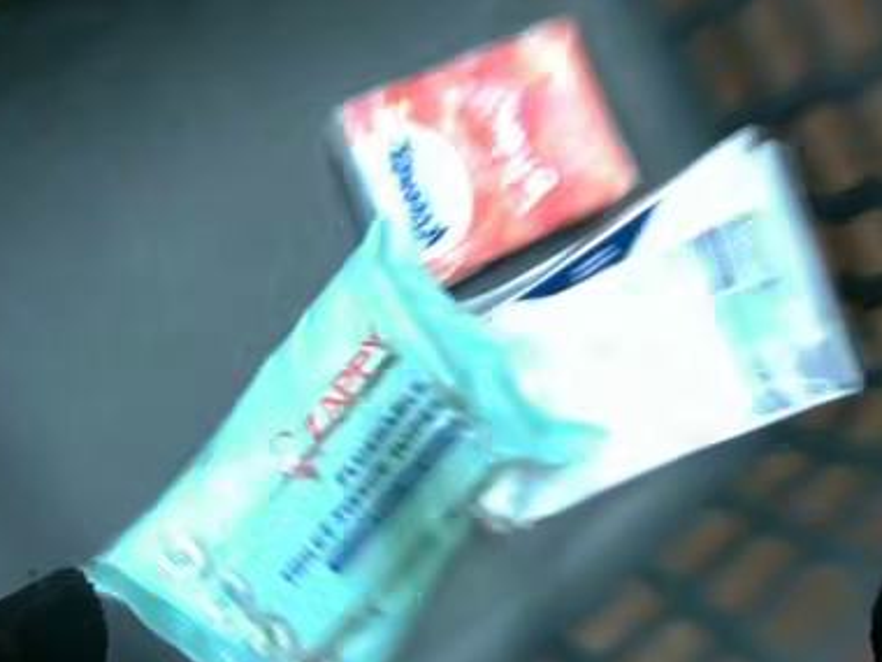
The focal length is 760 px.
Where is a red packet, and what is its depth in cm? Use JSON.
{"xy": [488, 156], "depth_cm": 20.5}
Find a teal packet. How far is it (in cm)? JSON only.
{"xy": [277, 563], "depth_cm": 18.2}
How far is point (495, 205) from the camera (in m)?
0.21
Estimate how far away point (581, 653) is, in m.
0.22
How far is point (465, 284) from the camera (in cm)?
21.5
